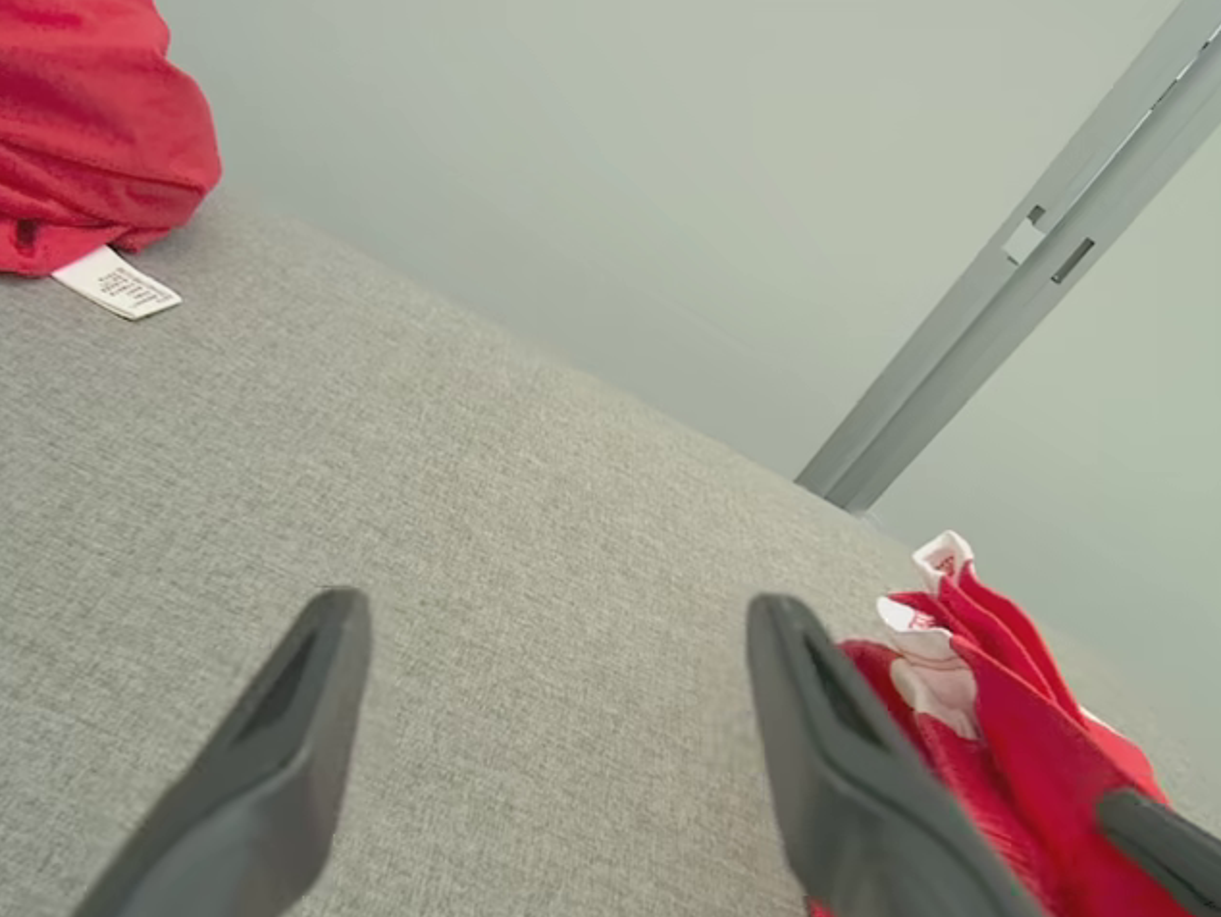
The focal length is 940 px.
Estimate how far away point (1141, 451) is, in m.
0.72
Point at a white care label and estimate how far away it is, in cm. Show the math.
Pixel: (103, 278)
Edge pixels: (76, 260), (161, 309)
Size in pixels = sqrt((161 - 76)^2 + (309 - 260)^2) = 98 px
Actual size ≈ 3.2 cm
Depth = focal length * actual size / size in pixels = 940 * 3.2 / 98 = 30.7 cm
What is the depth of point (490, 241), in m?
0.69
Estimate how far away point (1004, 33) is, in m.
0.57
